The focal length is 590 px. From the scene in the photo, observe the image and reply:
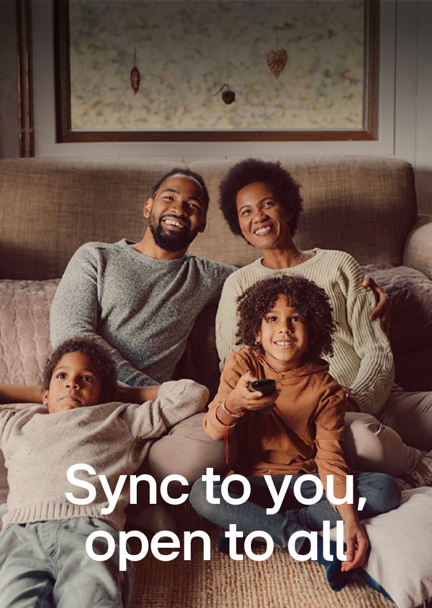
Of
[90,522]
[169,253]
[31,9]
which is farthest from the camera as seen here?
[31,9]

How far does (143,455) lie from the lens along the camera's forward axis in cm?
113

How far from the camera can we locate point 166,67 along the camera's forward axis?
2.11 meters

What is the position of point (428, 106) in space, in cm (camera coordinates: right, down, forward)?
(79, -74, 218)

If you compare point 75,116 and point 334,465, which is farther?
point 75,116

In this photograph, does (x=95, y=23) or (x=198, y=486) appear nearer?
(x=198, y=486)

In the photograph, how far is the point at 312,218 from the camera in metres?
1.80

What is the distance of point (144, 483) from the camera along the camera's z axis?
1.12 m

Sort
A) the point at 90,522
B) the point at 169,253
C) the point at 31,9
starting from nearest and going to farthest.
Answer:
the point at 90,522 → the point at 169,253 → the point at 31,9

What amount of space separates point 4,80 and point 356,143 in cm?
131

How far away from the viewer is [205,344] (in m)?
1.49

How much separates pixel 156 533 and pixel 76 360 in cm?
36

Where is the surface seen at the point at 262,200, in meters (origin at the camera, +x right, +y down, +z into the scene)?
(0.11, -0.26, 1.44)

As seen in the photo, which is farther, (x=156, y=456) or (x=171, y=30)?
(x=171, y=30)

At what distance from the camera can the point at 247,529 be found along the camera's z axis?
3.37 ft

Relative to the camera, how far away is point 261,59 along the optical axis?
2.12 metres

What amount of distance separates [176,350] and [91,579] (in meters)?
0.67

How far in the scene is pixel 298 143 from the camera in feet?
7.11

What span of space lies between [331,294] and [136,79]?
1221mm

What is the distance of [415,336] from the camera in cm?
152

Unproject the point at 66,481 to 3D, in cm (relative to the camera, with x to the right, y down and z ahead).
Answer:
(-26, 30, 100)

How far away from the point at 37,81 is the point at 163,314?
1.18m

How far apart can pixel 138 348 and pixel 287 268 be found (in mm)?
412
